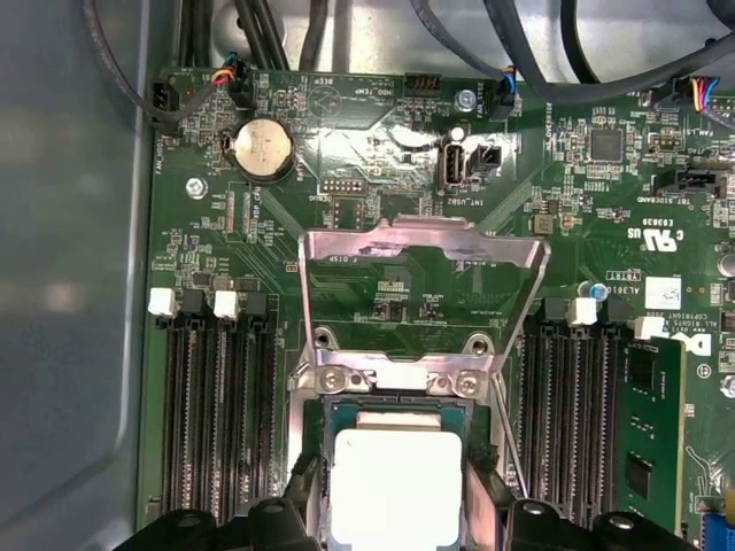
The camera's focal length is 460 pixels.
farther from viewpoint the spot at pixel (612,59) vs the green memory stick at (649,426): The spot at pixel (612,59)
Euclidean distance the green memory stick at (649,426) to the cpu at (397,482): 8.2 cm
the spot at pixel (353,532) camera distance: 15.3 cm
